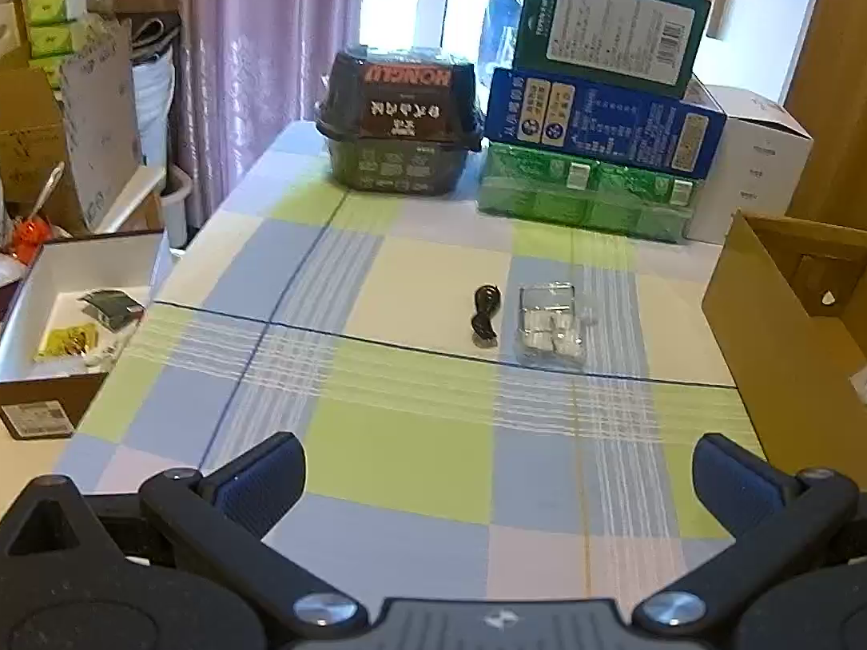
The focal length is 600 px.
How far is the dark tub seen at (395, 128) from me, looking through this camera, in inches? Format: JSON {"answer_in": 26.3}
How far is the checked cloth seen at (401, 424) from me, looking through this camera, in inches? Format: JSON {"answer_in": 18.3}
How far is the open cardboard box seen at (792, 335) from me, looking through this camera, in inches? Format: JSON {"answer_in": 18.2}
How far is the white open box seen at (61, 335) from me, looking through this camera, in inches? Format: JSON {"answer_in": 30.3}
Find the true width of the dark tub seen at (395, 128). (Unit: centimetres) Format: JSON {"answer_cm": 20.0}
